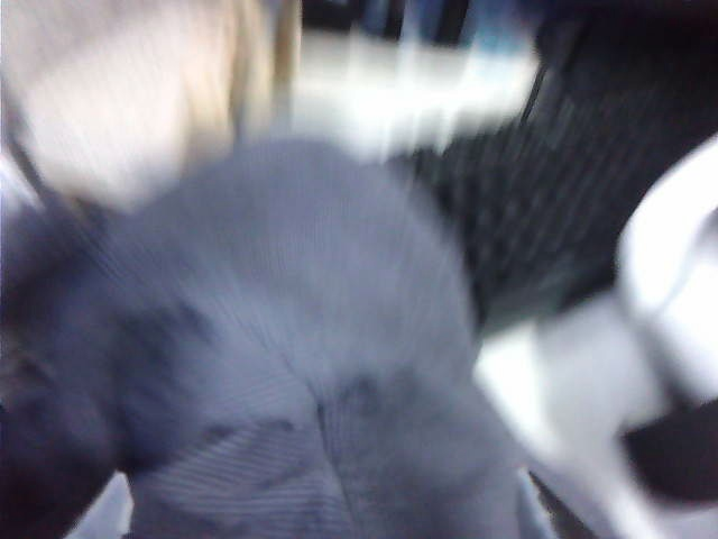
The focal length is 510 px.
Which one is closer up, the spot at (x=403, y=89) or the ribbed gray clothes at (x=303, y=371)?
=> the ribbed gray clothes at (x=303, y=371)
